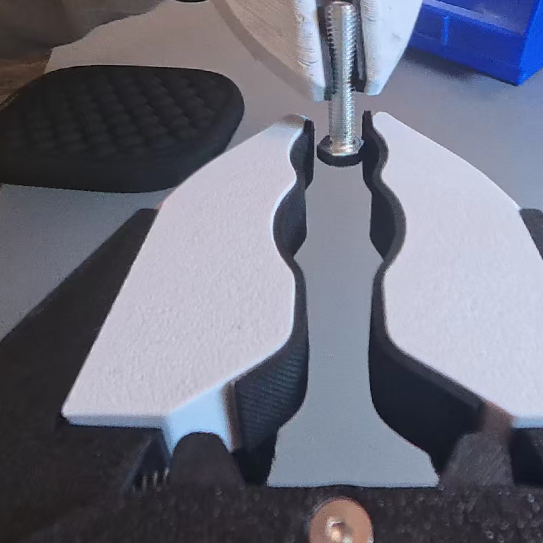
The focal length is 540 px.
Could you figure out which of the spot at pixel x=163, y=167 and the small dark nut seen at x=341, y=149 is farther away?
the spot at pixel x=163, y=167

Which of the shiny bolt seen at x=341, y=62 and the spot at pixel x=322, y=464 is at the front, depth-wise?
the shiny bolt seen at x=341, y=62

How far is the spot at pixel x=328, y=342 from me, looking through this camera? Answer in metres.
roughly 0.259 m

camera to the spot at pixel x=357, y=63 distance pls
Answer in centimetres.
roughly 10.3 cm

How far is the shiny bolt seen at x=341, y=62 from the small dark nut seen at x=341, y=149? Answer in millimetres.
roughly 20 mm

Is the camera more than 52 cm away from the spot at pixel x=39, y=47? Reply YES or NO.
NO

